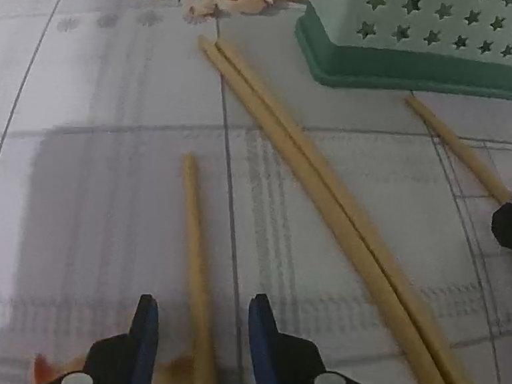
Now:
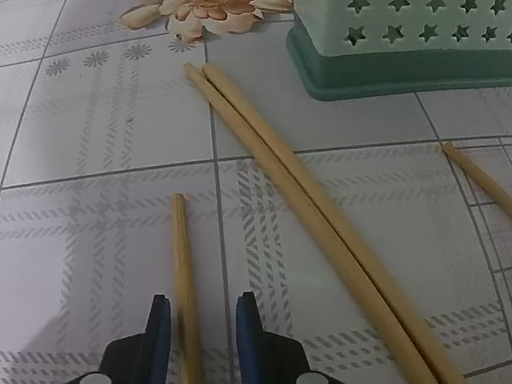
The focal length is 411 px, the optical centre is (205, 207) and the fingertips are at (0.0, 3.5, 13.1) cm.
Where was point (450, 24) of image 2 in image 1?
[452, 33]
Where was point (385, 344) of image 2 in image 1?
[382, 314]
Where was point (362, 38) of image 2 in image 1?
[372, 33]
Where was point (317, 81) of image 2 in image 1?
[323, 67]
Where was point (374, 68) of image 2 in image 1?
[379, 62]
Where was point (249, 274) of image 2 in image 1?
[256, 234]
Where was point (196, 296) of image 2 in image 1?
[205, 250]
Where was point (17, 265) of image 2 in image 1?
[20, 207]
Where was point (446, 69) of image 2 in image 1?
[442, 73]
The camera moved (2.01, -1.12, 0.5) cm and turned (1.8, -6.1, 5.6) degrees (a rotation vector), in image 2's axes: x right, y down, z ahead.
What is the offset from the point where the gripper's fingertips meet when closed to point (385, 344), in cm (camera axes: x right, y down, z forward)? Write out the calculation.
In image 1: (382, 314)
Lens distortion: noticeable, but triangulation still works here
Corrected for the turn = (382, 314) rotated by (-1.8, 6.1, -5.6) degrees = (449, 313)
Disparity in x = 449 − 385 = 64 px
Pixels from centre = 449 − 205 = 244 px
Depth = (focal length × move right − pixels from centre × move ahead) ÷ disparity = (411 × 2.01 − 244 × 0.5) ÷ 64 = (826.11 − 122) ÷ 64 = 704.11 ÷ 64 = 11.0 cm
Right of the camera ≈ 5.4 cm
Down from the camera ≈ 4.1 cm
From the fingertips = (right, down, depth) − fingertips = (5.4, 4.1, 11.0) − (0.0, 3.5, 13.1) = (5.4, 0.6, -2.1) cm
Between the fingers? no
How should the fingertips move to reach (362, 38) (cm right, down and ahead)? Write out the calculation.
In image 1: (372, 33)
Lens distortion: too large to triangulate
Depth ≈ 15.5 cm
Right of the camera ≈ 6.7 cm
Down from the camera ≈ -7.2 cm
From the fingertips = (right, down, depth) − fingertips = (6.7, -7.2, 15.5) − (0.0, 3.5, 13.1) = (6.7, -10.7, 2.4) cm
Between the fingers? no
